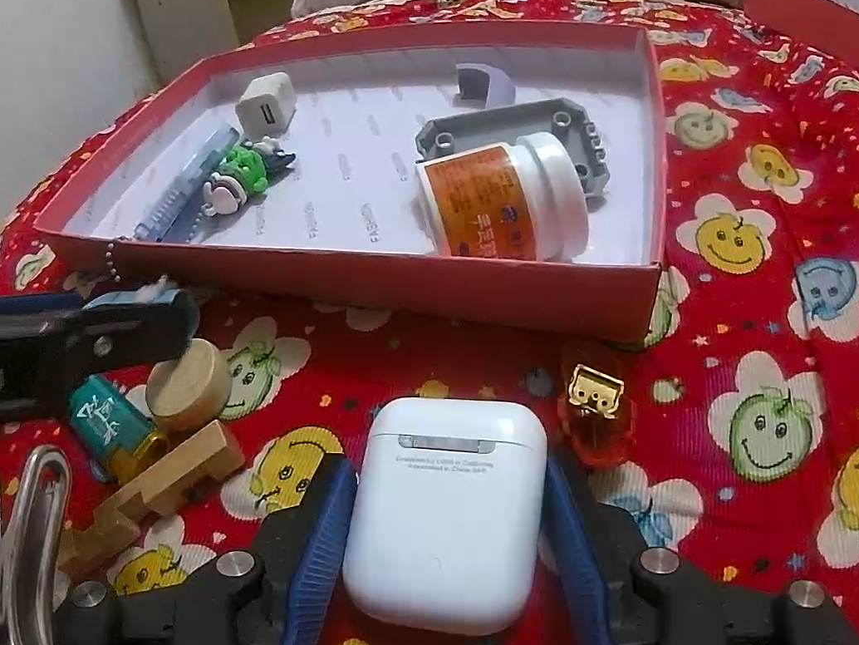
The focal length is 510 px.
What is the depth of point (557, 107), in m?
0.18
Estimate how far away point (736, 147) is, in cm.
19.0
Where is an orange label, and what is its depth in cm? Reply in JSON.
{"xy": [476, 189], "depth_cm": 13.2}
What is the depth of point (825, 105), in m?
0.20
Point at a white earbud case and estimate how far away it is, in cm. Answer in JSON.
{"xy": [444, 531], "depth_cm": 10.0}
